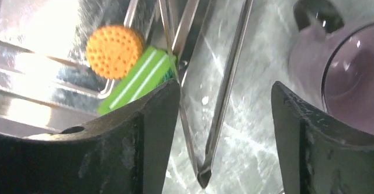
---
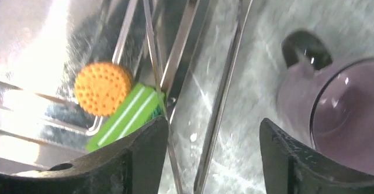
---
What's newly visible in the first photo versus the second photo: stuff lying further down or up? down
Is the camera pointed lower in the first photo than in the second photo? yes
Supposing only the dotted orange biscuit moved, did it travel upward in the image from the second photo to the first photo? yes
